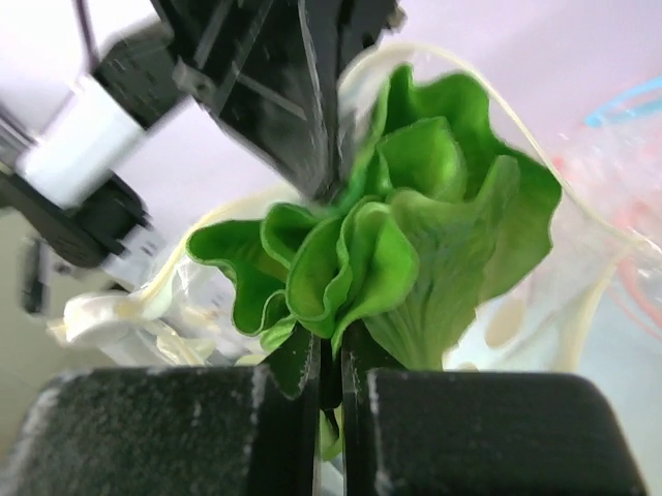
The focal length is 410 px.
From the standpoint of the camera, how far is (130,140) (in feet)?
1.071

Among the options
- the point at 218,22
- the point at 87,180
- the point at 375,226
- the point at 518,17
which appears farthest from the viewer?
the point at 518,17

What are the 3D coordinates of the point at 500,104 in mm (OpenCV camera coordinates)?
(263, -256, 661)

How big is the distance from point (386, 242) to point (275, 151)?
6.8cm

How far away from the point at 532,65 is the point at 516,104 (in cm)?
6.2

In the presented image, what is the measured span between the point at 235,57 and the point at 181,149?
0.576 m

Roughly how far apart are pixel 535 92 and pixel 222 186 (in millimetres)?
563

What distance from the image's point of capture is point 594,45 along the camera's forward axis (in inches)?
23.91

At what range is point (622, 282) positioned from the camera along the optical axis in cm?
41.9

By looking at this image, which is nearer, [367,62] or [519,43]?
[367,62]

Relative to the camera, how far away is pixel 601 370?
0.392 m

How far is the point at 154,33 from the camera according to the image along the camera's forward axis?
25.4 centimetres

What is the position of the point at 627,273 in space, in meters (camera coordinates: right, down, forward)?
(0.295, 0.014, 0.415)

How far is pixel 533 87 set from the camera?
2.119 feet

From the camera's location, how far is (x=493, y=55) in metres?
0.617

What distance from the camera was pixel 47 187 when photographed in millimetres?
387

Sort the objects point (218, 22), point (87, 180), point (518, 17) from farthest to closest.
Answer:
point (518, 17) > point (87, 180) > point (218, 22)

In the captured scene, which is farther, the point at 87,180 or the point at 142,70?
the point at 87,180

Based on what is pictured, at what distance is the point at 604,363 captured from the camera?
395mm

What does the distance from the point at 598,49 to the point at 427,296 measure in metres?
0.675

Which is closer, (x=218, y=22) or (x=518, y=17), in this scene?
(x=218, y=22)

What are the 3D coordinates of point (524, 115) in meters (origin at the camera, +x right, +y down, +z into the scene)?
(0.310, -0.244, 0.674)

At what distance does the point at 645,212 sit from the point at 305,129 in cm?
42.1
